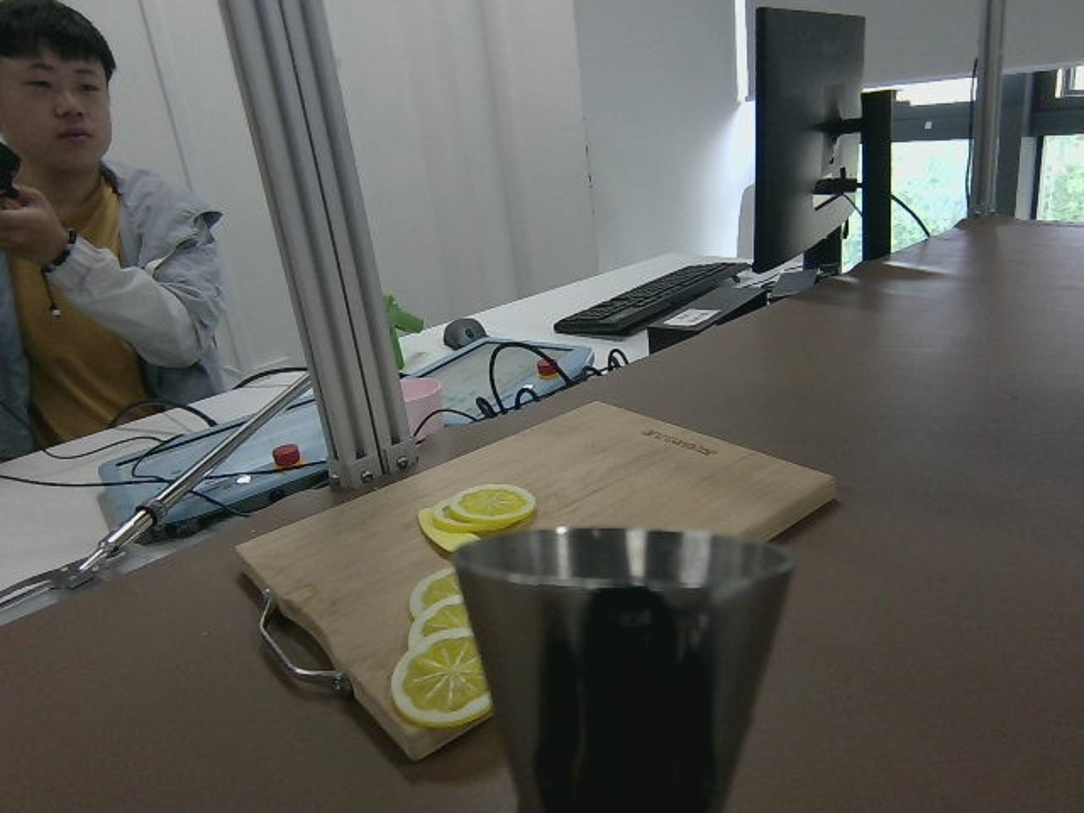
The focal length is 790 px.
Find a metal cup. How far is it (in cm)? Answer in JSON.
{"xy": [627, 639], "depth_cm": 12.2}
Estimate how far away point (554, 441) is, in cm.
62.7
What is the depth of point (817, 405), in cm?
67.8
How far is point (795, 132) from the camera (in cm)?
103.0
